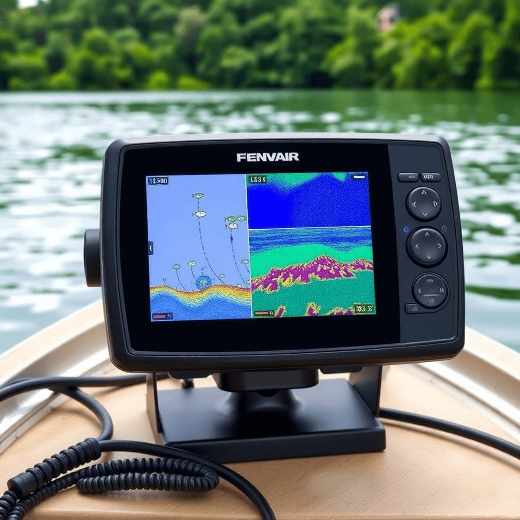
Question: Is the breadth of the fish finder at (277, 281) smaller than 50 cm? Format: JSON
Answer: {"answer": true}

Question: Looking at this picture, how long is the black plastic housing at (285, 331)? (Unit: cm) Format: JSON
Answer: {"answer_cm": 19.3}

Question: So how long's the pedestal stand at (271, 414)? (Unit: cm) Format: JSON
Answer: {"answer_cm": 13.0}

